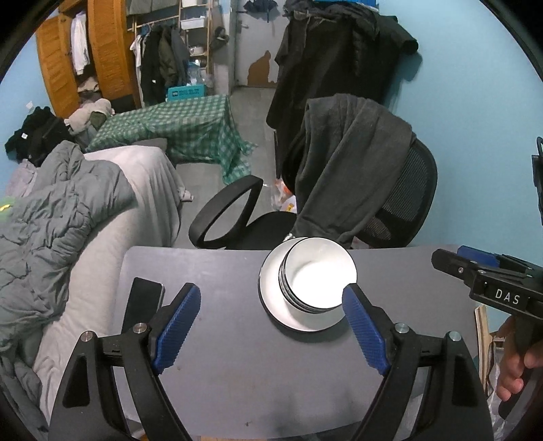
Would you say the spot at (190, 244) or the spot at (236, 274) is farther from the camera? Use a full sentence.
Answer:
Between the spot at (190, 244) and the spot at (236, 274), the one lying at greater depth is the spot at (190, 244).
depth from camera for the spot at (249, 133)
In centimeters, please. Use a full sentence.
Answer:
From the look of it, the spot at (249, 133) is 168.7 cm from the camera.
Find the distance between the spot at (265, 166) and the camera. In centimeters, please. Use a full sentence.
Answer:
From the viewpoint of this photo, the spot at (265, 166) is 149.1 cm away.
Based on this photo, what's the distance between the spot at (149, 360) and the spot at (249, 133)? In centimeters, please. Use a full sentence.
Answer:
The direct distance between the spot at (149, 360) and the spot at (249, 133) works out to 185.6 cm.
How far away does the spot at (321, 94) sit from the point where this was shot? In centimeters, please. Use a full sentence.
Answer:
The spot at (321, 94) has a depth from the camera of 77.3 cm.
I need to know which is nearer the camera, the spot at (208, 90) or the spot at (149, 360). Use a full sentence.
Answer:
Of the spot at (208, 90) and the spot at (149, 360), the shallower in depth is the spot at (149, 360).
